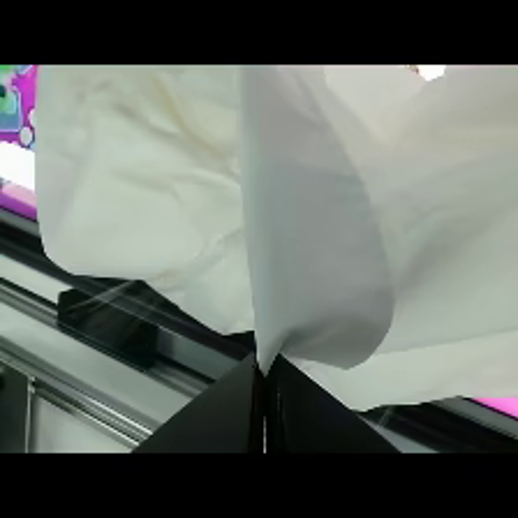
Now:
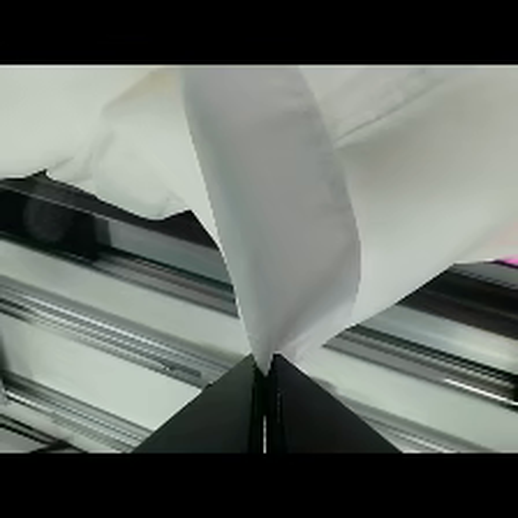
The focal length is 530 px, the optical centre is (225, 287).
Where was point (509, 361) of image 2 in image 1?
out of view
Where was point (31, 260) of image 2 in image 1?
[92, 358]
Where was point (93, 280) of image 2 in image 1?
[143, 385]
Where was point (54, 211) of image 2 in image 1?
[126, 319]
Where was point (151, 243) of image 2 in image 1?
[204, 359]
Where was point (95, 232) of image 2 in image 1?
[157, 343]
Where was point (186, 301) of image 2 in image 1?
hidden
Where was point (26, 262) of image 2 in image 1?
[87, 359]
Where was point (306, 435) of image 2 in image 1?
on the gripper
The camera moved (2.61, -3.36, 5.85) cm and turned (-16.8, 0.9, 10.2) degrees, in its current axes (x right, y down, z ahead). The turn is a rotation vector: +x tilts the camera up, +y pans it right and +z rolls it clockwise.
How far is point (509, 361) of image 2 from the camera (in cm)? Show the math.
Same point in image 1: out of view, so can't triangulate
Estimated depth ≈ 29.9 cm
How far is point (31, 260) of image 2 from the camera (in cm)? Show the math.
Same point in image 1: (92, 358)
Lens distortion: small
Corrected for the turn = (92, 358) rotated by (16.8, -0.9, -10.2) degrees = (84, 226)
Parallax in x = 84 - 31 = 53 px
Pixels from centre = 84 - 225 = -141 px
Depth = (focal length · move right - pixels from centre · move ahead) / parallax = (530 · 2.61 - (-141) · 5.85) / 53 = (1383.3 - (-824.85)) / 53 = 2208.15 / 53 = 41.7 cm
